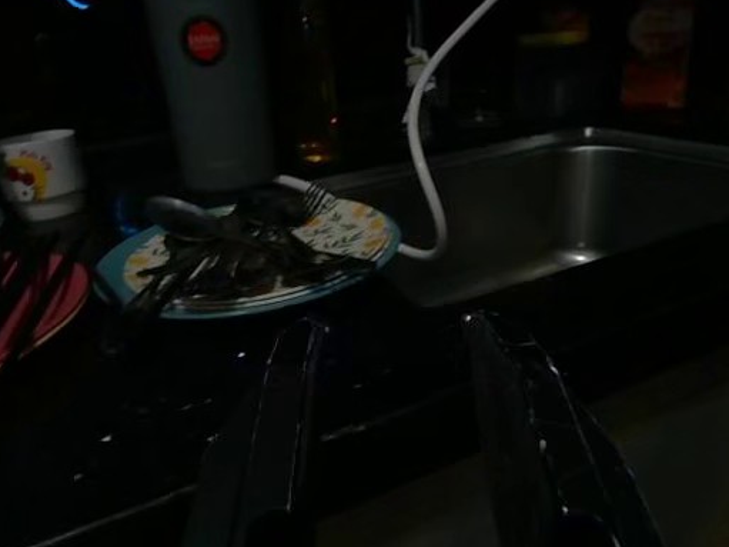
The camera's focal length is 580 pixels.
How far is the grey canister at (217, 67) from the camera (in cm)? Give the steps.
Physical span ≈ 10.2 cm
Endpoints: (163, 76), (263, 61)
Apparent span = sqrt((263 - 163)^2 + (76 - 61)^2) = 101 px
Distance from the camera = focal length * physical span / apparent span = 580 * 10.2 / 101 = 58.6 cm
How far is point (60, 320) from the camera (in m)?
0.326
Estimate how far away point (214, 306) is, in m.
0.324
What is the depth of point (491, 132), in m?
0.831
